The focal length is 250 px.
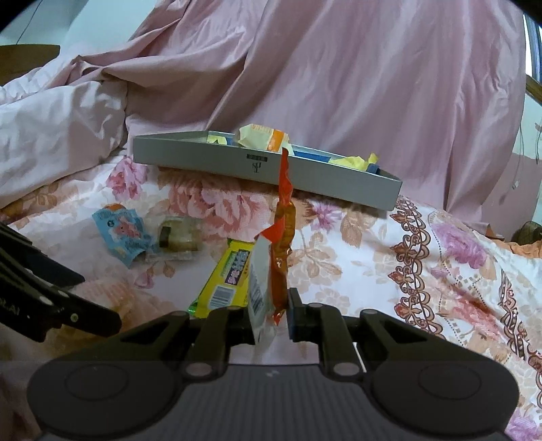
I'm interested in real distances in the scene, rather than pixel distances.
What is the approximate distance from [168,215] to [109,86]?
322 millimetres

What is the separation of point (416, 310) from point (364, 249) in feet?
0.32

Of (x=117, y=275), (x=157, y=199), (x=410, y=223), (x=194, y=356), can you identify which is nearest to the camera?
(x=194, y=356)

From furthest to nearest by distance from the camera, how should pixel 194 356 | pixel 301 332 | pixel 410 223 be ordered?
pixel 410 223
pixel 301 332
pixel 194 356

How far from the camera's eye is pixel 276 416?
0.04 m

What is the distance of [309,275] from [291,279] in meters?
0.02

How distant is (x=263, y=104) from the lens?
562 mm

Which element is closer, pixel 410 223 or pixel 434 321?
pixel 434 321

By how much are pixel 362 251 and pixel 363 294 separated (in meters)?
0.07

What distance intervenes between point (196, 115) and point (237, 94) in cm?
10.2

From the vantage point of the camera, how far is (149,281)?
0.21m

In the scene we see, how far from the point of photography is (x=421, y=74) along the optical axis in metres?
0.42

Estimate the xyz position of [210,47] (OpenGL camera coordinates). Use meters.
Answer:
(-0.127, 0.380, -0.391)

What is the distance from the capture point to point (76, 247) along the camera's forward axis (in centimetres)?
21.7

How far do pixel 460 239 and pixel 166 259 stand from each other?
356 millimetres

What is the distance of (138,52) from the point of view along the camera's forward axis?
41.8 cm

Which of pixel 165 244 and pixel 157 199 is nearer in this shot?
pixel 165 244

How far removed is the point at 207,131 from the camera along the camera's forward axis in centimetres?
50.5

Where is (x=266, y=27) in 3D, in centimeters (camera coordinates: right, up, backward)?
(-1.5, 43.6, -39.3)

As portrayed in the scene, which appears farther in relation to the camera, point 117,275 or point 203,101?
point 203,101

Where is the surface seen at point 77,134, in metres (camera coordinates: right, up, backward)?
(-0.330, 0.170, -0.302)

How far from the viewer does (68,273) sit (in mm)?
157

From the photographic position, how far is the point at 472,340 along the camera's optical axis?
17.6 centimetres
